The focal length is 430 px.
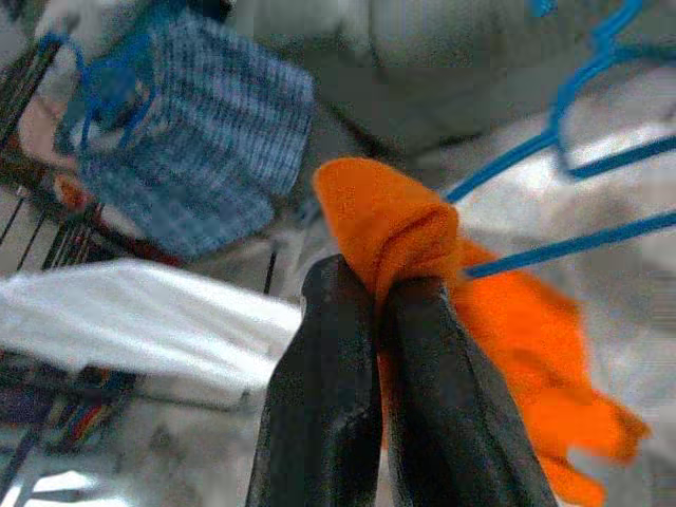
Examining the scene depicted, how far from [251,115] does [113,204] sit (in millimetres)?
326

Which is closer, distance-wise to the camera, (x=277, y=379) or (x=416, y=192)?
(x=277, y=379)

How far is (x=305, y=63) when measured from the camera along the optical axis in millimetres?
914

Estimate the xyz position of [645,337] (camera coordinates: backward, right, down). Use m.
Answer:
(-0.725, 0.522, 0.144)

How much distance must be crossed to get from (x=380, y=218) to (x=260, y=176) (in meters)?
0.845

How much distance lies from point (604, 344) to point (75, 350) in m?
0.902

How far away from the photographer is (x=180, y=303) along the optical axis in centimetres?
66.7

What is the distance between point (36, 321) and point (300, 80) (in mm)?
613

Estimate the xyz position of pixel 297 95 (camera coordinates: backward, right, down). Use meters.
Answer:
(-0.850, -0.085, -0.314)

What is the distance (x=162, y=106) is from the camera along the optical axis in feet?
2.593

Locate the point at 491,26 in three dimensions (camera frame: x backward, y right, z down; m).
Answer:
(-0.750, 0.268, -0.400)

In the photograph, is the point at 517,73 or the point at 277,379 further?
the point at 517,73

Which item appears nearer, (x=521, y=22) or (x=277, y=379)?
(x=277, y=379)

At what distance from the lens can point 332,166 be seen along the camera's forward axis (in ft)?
0.302

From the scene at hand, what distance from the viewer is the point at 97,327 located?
0.647 metres

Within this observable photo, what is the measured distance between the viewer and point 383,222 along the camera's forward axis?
0.253ft

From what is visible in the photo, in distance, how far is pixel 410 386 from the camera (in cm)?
6.2

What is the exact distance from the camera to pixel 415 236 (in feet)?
0.256

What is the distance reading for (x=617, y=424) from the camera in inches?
17.51

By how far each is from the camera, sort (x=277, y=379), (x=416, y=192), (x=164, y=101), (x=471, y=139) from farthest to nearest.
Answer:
(x=471, y=139)
(x=164, y=101)
(x=416, y=192)
(x=277, y=379)

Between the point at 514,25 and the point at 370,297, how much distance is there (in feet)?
2.730

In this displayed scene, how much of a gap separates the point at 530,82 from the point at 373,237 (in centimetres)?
95.1

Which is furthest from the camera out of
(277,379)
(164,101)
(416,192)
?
(164,101)
